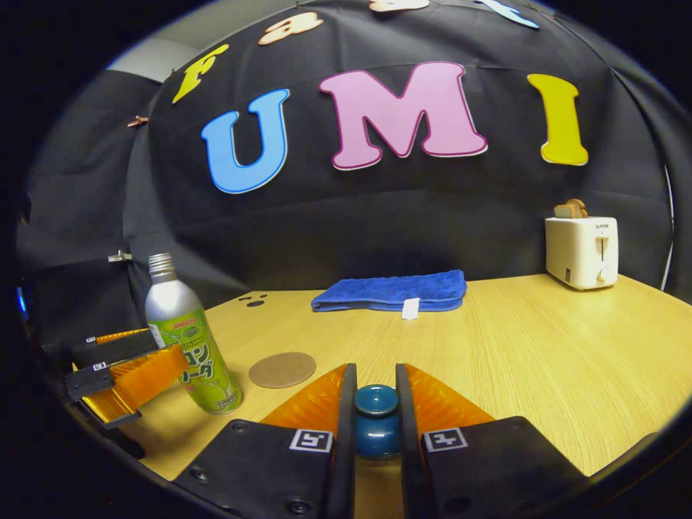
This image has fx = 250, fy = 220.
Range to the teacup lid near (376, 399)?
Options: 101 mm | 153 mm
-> 101 mm
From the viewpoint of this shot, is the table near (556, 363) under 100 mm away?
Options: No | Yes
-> No
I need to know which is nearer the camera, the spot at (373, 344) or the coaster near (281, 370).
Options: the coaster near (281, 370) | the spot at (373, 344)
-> the coaster near (281, 370)
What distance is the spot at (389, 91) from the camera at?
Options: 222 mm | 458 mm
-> 458 mm
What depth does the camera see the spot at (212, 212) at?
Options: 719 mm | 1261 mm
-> 719 mm
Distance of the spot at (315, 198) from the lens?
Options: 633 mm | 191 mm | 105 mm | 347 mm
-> 633 mm
